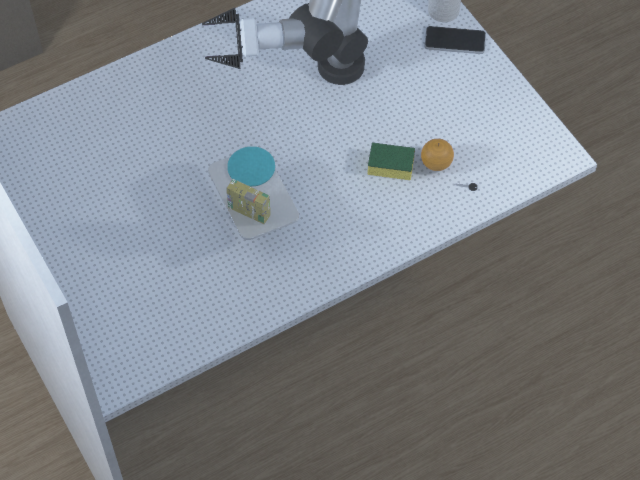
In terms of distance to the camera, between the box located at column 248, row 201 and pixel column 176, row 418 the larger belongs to pixel column 176, row 418.
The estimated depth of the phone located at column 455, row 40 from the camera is 3.37m.
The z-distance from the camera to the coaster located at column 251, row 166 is 3.08m.
